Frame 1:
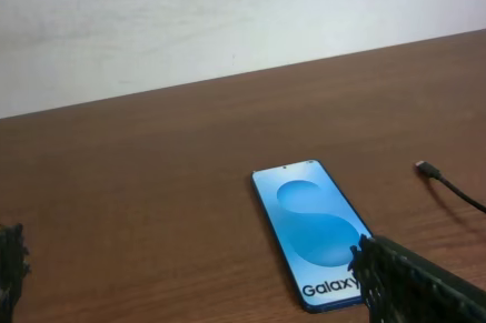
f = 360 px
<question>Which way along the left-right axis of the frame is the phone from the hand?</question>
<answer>right</answer>
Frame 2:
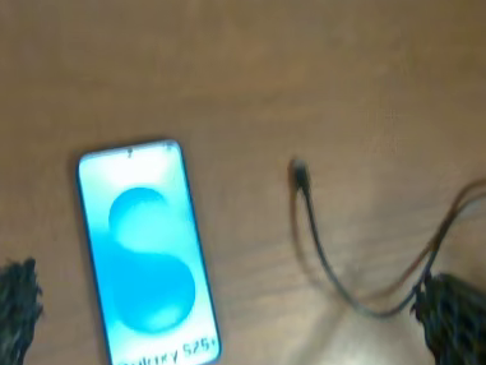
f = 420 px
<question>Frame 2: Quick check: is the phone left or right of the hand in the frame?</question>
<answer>left</answer>
